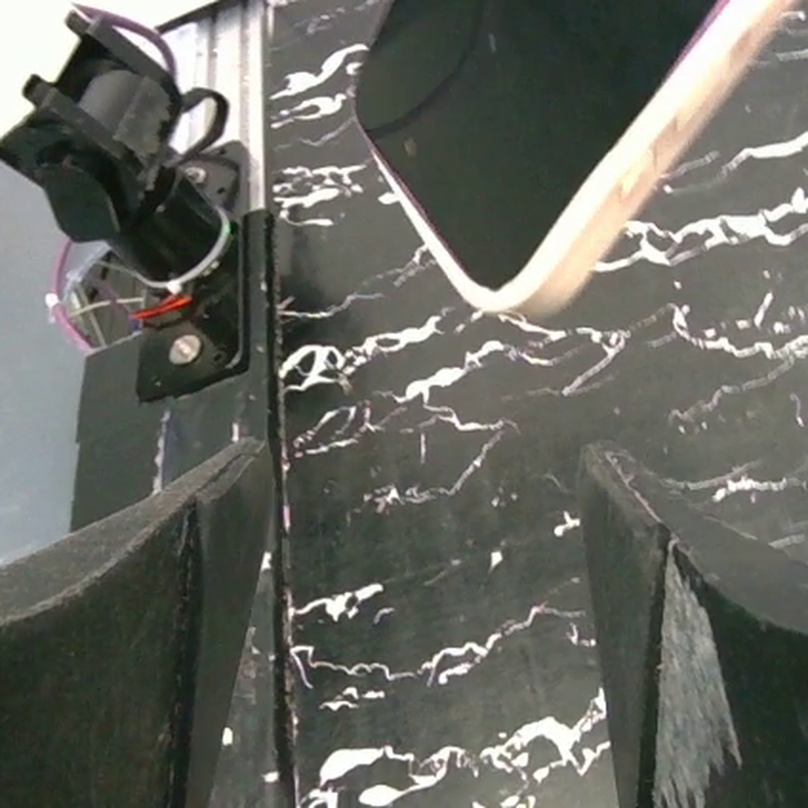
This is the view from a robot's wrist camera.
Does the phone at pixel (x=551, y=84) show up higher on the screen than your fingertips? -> Yes.
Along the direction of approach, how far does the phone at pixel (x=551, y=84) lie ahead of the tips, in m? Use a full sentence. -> The forward offset of the phone at pixel (x=551, y=84) from the gripper's fingertips along the gripper's axis is 0.033 metres.
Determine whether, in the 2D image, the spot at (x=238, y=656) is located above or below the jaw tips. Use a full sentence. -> The spot at (x=238, y=656) appears below the jaw tips in the 2D image.
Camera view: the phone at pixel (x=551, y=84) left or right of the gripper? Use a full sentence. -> In the photo, the phone at pixel (x=551, y=84) is found to the right of the gripper.
